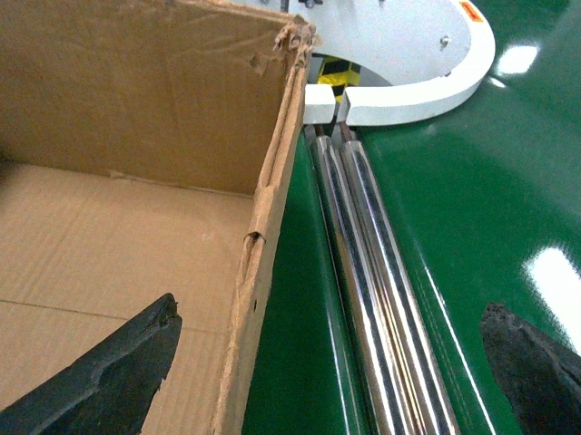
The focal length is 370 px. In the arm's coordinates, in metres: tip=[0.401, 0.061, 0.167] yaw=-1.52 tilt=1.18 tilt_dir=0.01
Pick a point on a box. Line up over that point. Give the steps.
Box: pixel (152, 112)
Spot straight below the gripper: (278, 430)
Offset right in the image ≈ -0.125 m
Offset up in the image ≈ 0.214 m
Image right, in the arm's axes = (cos(yaw), sin(yaw)) = (cos(-1.52), sin(-1.52)) = (0.051, -0.999)
Image up, in the arm's axes = (-sin(yaw), cos(yaw)) = (0.999, 0.051)
Move = offset right × image right + offset up × image up = -0.125 × (0.051, -0.999) + 0.214 × (0.999, 0.051) = (0.207, 0.136) m
New position = tip + move = (0.401, 0.061) + (0.207, 0.136) = (0.608, 0.197) m
Distance to move = √(0.207² + 0.136²) = 0.248 m
Already lined up (within 0.02 m)? 0.248 ≥ 0.02, so no
